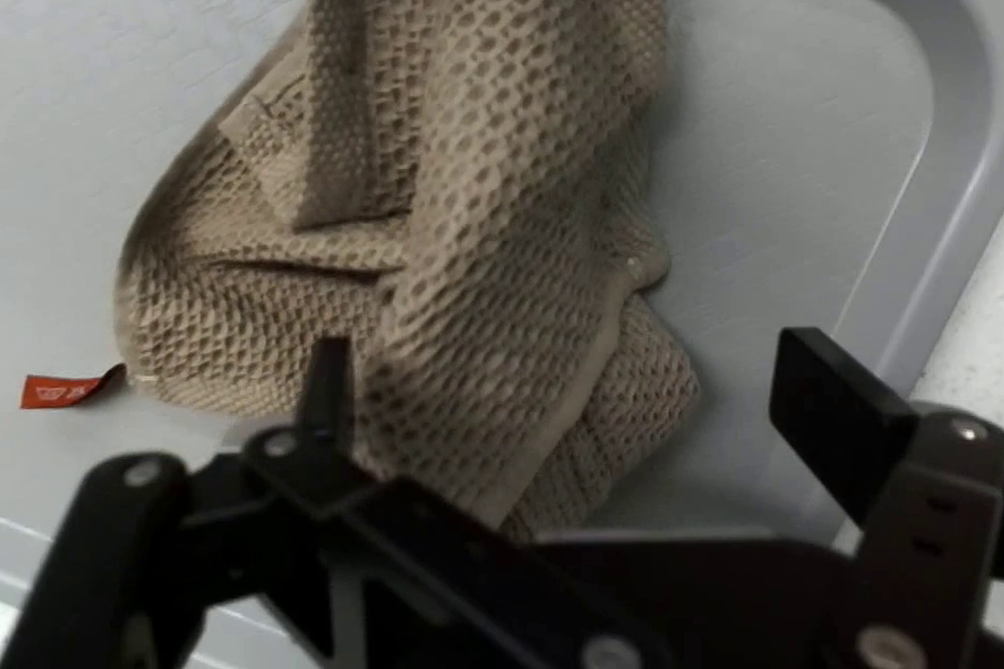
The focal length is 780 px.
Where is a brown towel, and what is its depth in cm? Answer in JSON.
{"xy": [517, 209], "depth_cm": 17.2}
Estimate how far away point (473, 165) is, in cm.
17.0
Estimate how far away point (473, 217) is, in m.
0.171
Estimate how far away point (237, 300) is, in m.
0.244
